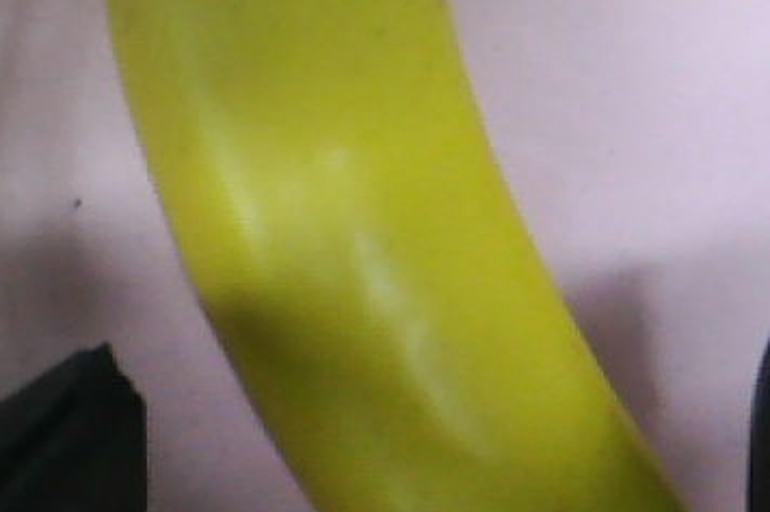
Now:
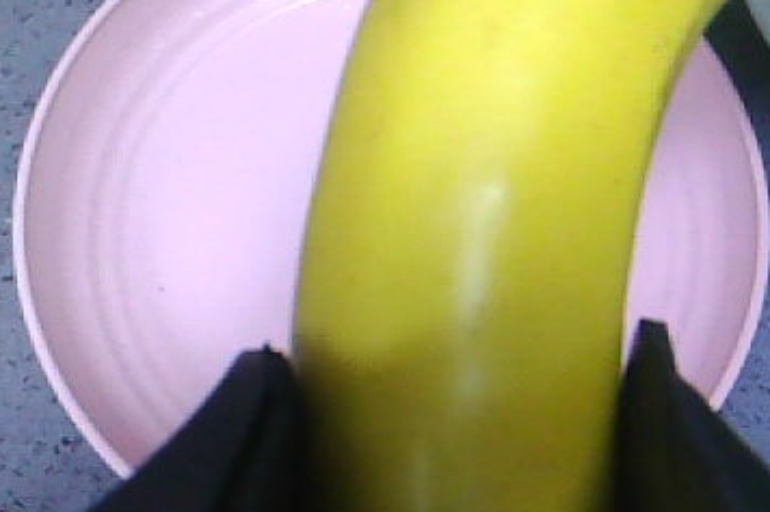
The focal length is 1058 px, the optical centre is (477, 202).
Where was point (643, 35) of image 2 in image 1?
moved
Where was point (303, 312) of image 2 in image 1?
moved
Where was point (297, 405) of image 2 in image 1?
on the gripper
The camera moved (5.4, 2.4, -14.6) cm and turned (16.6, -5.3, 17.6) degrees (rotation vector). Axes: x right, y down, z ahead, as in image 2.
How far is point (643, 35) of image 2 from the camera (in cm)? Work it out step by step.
Same point in image 1: it moved, so can't triangulate
Depth ~ 11.9 cm
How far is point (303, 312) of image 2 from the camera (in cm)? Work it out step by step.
Same point in image 1: it moved, so can't triangulate
Depth ~ 11.9 cm
